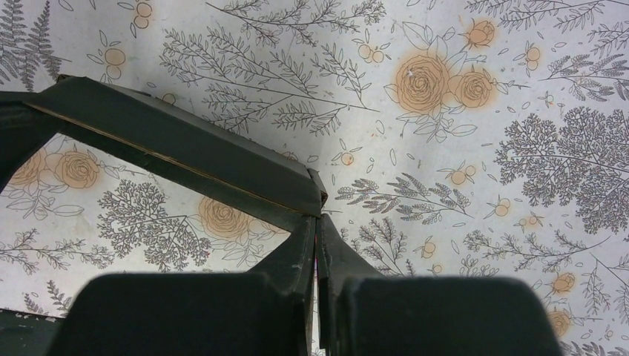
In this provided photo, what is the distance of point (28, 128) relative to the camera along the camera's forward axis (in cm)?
12.5

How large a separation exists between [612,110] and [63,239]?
0.429m

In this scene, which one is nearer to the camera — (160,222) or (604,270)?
(160,222)

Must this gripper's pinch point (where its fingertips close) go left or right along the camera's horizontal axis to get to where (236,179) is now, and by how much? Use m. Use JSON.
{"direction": "left", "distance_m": 0.037}

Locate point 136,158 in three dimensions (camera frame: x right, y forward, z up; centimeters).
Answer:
(-9.3, 16.4, 1.2)

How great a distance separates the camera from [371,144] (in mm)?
239

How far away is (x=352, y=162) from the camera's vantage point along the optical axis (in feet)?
0.786

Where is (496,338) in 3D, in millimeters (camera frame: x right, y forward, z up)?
(17, 30, -15)

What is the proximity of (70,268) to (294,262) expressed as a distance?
0.231 m

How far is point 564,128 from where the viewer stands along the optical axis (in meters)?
0.251

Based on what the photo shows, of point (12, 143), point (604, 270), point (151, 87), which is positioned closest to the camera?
point (12, 143)

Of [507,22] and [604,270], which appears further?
[604,270]

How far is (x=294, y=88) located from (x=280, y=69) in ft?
0.053

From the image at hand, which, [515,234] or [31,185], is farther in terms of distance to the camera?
[515,234]

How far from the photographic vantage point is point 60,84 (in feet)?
0.454

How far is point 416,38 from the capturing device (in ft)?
0.749

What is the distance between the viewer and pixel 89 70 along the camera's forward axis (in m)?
0.212

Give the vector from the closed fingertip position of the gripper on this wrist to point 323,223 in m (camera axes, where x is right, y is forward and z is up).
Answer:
(0.003, -0.022, 0.002)

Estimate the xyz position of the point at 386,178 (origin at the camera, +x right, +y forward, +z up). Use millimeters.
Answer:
(52, 244, 2)

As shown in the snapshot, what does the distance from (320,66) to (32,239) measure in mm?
240

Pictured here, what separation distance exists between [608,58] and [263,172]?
27.9 cm

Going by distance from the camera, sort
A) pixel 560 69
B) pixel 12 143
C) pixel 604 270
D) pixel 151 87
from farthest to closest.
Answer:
1. pixel 604 270
2. pixel 560 69
3. pixel 151 87
4. pixel 12 143

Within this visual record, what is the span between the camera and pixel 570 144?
253mm

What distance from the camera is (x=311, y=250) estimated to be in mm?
103

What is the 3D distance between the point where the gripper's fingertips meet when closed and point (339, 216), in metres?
0.098

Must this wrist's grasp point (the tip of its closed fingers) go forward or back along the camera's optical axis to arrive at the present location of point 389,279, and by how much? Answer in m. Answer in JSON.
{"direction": "back", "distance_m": 0.116}

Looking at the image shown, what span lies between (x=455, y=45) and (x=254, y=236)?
0.204m
